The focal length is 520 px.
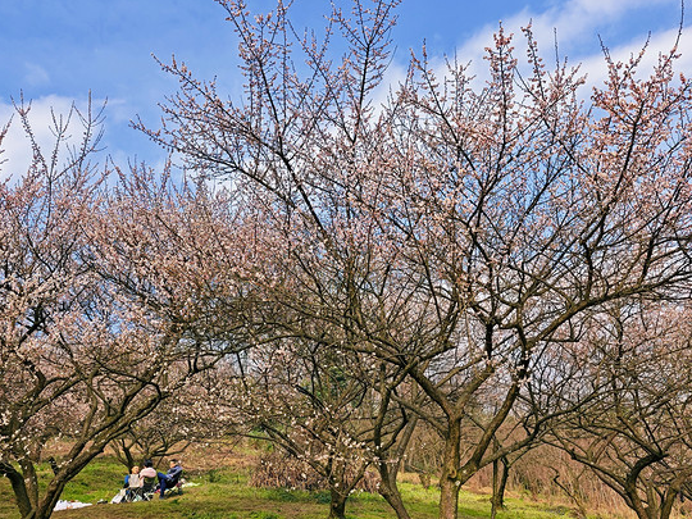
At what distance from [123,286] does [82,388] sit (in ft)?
10.00

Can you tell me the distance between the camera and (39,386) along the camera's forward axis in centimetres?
819

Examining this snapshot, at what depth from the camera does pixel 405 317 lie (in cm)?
877

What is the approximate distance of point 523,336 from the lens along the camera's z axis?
19.1 feet

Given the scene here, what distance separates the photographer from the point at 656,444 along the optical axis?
10.3m

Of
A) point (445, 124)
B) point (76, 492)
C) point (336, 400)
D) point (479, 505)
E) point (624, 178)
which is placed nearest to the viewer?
point (624, 178)

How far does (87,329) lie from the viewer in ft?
30.6

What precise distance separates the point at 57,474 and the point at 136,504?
6426mm

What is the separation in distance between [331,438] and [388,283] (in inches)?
120

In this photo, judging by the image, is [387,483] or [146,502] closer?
[387,483]

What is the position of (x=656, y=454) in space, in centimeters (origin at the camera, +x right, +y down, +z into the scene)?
(539, 338, 888)

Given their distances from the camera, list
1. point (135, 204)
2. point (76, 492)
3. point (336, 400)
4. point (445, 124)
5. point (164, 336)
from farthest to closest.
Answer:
point (76, 492)
point (135, 204)
point (336, 400)
point (164, 336)
point (445, 124)

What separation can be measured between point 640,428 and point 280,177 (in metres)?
11.5

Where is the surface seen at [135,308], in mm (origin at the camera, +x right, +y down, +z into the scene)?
(-3444, 801, 8458)

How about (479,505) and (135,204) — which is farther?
(479,505)

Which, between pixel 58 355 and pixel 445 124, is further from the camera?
pixel 58 355

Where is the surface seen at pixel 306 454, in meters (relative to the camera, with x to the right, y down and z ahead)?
(-0.61, 3.03, 7.91)

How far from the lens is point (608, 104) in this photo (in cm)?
533

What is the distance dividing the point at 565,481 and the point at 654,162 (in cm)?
1784

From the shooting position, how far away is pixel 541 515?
15594mm

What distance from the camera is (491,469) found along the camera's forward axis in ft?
82.9

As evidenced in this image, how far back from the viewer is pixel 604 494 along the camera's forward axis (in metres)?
19.0

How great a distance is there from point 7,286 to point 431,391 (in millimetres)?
8481
